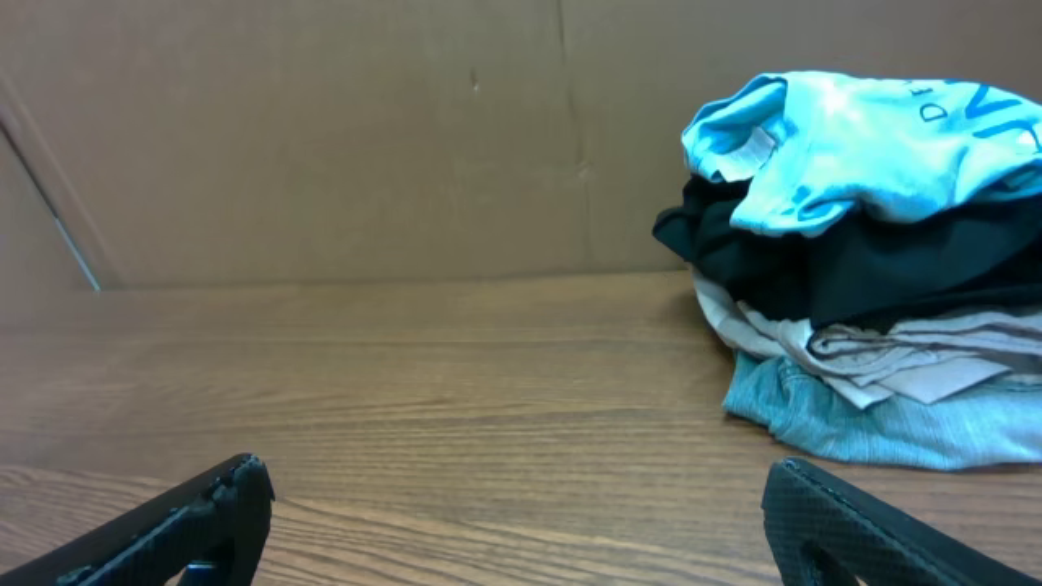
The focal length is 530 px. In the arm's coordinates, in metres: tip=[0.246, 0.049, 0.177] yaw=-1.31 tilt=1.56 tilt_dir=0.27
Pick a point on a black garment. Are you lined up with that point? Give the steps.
Black garment: pixel (876, 274)
Spot straight below the gripper: below the image
Error right in the image ≈ 0.188 m
Error up in the image ≈ 0.197 m
Image right, in the arm's axes = (cos(yaw), sin(yaw)) = (cos(-1.31), sin(-1.31)) = (0.258, -0.966)
Image up, in the arm's axes = (-sin(yaw), cos(yaw)) = (0.966, 0.258)
Move = error right * image right + error up * image up = 0.188 * (0.258, -0.966) + 0.197 * (0.966, 0.258) = (0.239, -0.131) m
Goal = tip + move = (0.246, 0.049) + (0.239, -0.131) = (0.485, -0.082) m
Distance to move = sqrt(0.239^2 + (-0.131)^2) = 0.273 m
Lined up (within 0.02 m)? 0.273 >= 0.02, so no
